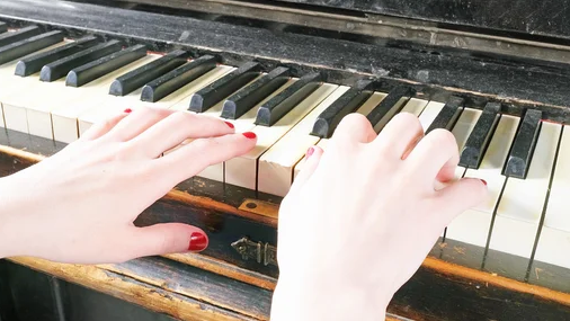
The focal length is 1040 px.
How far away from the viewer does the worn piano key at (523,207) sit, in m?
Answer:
0.747 m
